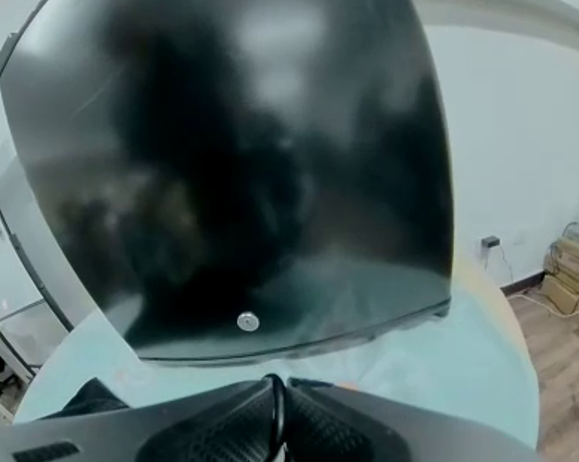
Question: How far from the spot at x=333, y=353 is the spot at x=355, y=239 (inches)?
Answer: 5.4 inches.

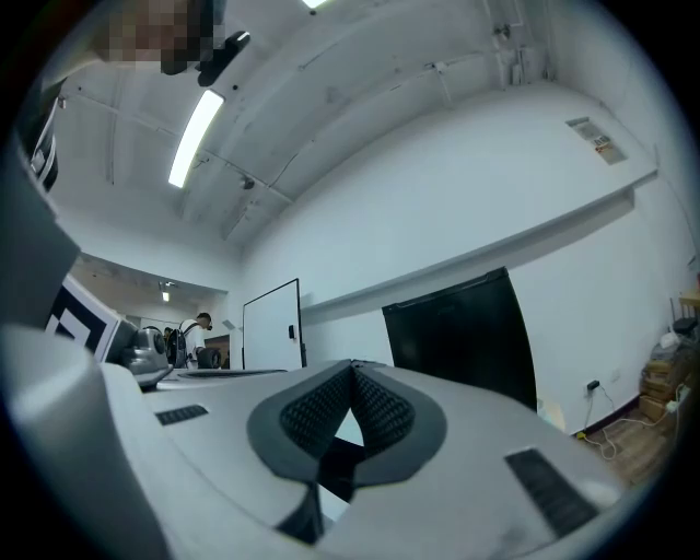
Question: How far from the spot at x=393, y=182 is the spot at x=346, y=271 (inches)?
Answer: 33.8 inches.

